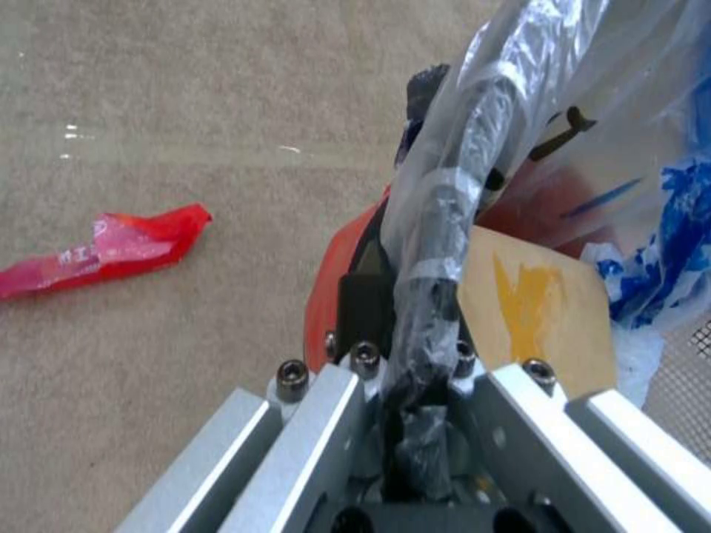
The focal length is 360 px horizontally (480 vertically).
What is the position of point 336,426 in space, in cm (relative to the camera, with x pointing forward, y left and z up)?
(7.9, 0.4, -2.6)

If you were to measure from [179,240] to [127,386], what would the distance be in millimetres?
136

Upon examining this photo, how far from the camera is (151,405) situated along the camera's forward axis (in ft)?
1.29

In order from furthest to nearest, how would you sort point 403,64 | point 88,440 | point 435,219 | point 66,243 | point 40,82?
point 403,64 > point 40,82 > point 66,243 > point 88,440 > point 435,219

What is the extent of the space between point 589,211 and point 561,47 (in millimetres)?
119

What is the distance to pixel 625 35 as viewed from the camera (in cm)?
15.0

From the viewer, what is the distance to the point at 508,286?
7.29 inches

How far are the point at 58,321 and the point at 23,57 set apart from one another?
0.30 meters

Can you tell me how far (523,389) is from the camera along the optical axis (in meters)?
0.08

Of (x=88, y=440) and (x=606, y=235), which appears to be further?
(x=88, y=440)

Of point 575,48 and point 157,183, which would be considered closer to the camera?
point 575,48

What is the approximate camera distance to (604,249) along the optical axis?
0.20 m

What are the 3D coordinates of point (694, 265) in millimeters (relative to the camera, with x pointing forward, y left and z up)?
(166, -158, 0)

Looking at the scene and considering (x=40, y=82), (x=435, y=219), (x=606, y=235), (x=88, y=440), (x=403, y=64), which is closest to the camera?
(x=435, y=219)

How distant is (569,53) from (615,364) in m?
0.14

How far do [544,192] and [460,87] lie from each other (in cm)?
12.5

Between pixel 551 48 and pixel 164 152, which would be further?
pixel 164 152

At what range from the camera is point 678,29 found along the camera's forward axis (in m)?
0.16

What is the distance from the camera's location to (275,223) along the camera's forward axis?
52.5 cm

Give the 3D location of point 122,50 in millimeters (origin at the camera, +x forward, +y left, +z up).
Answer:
(536, 347, 241)

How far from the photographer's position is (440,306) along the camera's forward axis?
0.314 ft

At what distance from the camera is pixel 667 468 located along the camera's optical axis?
0.07 metres

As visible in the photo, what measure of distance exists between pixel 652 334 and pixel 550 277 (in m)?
0.07
